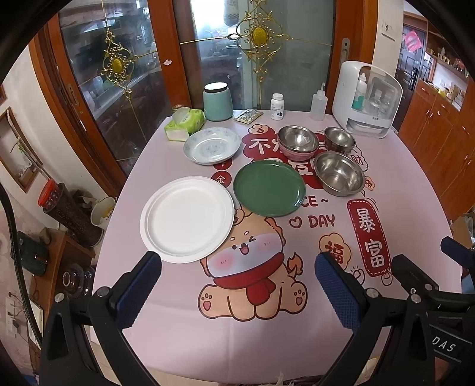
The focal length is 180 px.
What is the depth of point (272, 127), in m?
0.619
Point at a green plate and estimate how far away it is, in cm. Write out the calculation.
Pixel: (269, 188)
Edges: (233, 182), (304, 194)
Apparent size = sqrt((304 - 233)^2 + (194 - 182)^2) = 72 px
Real size ≈ 17.6 cm
Distance from the camera = focal length * real size / apparent size = 180 * 17.6 / 72 = 44.0 cm
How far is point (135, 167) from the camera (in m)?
0.543
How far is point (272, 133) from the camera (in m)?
0.597
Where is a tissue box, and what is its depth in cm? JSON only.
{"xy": [187, 121], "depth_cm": 57.9}
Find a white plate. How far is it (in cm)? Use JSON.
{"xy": [187, 219], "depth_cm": 41.7}
